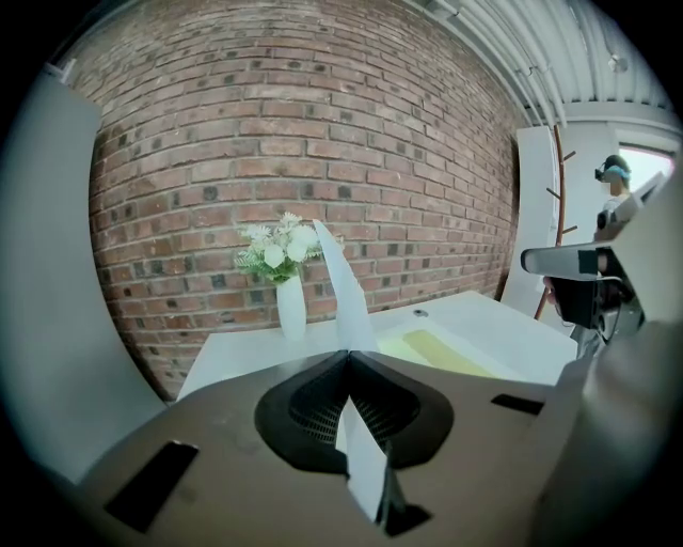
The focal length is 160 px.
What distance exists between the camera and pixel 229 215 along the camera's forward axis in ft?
1.140

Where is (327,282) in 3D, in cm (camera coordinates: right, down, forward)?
(-5.1, 3.0, 49.4)

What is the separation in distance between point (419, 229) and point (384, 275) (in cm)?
22.1

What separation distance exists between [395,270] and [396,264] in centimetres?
2.4

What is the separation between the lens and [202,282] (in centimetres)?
36.3

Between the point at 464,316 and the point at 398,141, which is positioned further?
the point at 464,316

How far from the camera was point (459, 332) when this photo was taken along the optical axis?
1.462 ft

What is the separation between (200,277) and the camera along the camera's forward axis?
0.357 metres

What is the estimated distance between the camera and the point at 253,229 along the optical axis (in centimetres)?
27.0

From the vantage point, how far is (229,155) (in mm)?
300

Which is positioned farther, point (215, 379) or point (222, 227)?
point (222, 227)

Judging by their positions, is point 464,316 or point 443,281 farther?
point 443,281

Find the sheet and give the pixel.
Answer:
(345, 295)

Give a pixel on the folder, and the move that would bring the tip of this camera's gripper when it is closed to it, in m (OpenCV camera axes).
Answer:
[427,346], offset (0.207, 0.137, 0.256)

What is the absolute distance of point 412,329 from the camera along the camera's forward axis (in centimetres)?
38.7

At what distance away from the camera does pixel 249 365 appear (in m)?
0.324

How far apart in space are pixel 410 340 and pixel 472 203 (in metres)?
0.724

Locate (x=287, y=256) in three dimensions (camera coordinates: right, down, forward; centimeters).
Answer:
(-10.4, -2.9, 28.9)

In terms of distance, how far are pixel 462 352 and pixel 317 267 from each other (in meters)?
0.432
